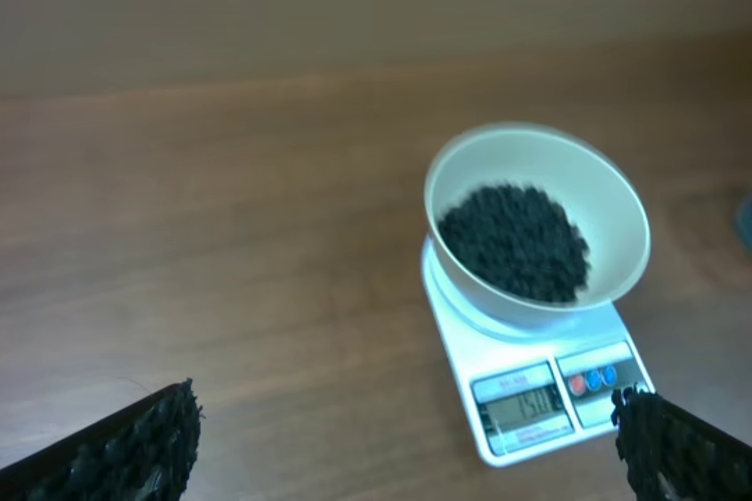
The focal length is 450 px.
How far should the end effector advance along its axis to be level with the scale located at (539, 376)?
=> 20 cm
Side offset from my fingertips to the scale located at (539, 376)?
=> right 9 cm
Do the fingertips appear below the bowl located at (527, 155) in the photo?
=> yes
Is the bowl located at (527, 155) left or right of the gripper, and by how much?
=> right 9 cm
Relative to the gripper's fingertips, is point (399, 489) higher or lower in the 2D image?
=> lower
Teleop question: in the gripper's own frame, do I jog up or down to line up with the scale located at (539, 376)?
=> down
